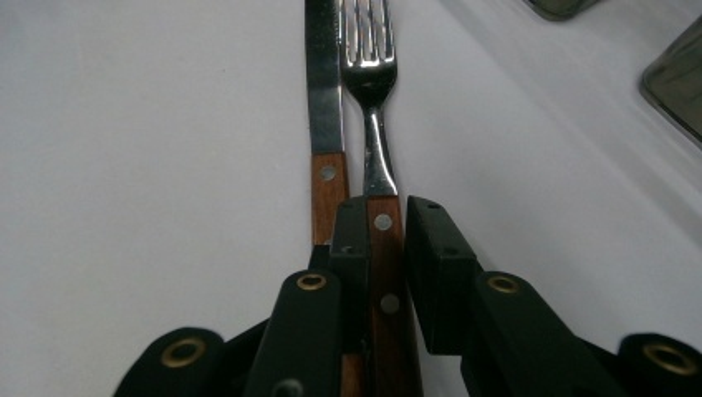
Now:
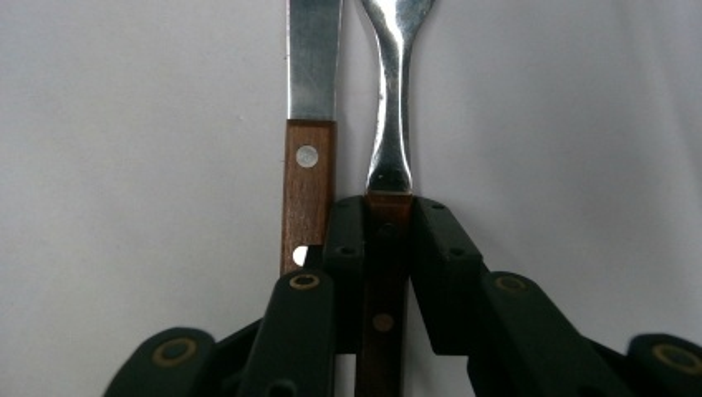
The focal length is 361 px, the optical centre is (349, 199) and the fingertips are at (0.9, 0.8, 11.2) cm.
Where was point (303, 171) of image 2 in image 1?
[325, 184]
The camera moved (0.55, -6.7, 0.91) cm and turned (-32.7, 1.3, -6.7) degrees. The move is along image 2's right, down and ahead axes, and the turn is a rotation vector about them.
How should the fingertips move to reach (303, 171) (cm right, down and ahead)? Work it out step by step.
Same point in image 1: (325, 184)
Lens distortion: small
Corrected for the turn = (325, 184) rotated by (32.7, -1.3, 6.7) degrees = (327, -59)
Parallax in y = -59 - 171 = -230 px
Pixels from centre = -59 - 199 = -258 px
Depth = (focal length * move down - pixels from centre * move ahead) / parallax = (361 * (-6.7) - (-258) * 0.91) / (-230) = (-2418.7 - (-234.78)) / (-230) = -2183.92 / (-230) = 9.5 cm
Right of the camera = (x - centre x) * depth / focal length = (303 - 349) * 9.5 / 361 = -1.2 cm
Down from the camera = (y - centre y) * depth / focal length = (171 - 199) * 9.5 / 361 = -0.7 cm
Offset = (right, down, depth) - fingertips = (-1.2, -0.7, 9.5) - (0.9, 0.8, 11.2) = (-2.1, -1.5, -1.7) cm
Between the fingers? no
